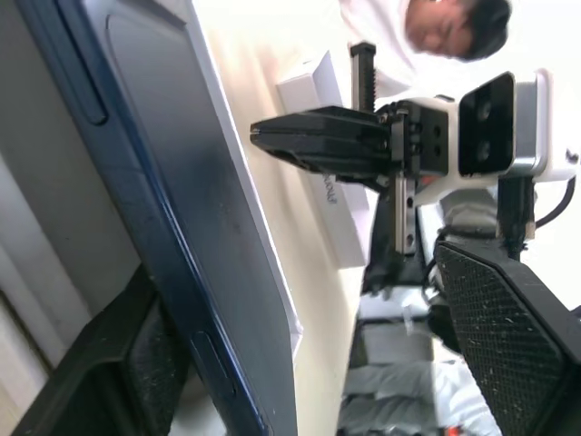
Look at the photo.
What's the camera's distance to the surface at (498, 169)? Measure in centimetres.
15.5 cm
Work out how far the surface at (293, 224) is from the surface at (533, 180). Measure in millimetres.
182 mm
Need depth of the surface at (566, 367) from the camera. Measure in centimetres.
5.4 cm
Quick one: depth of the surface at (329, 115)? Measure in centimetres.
16.9 cm
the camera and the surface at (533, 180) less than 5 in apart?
No
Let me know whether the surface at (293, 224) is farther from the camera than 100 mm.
Yes
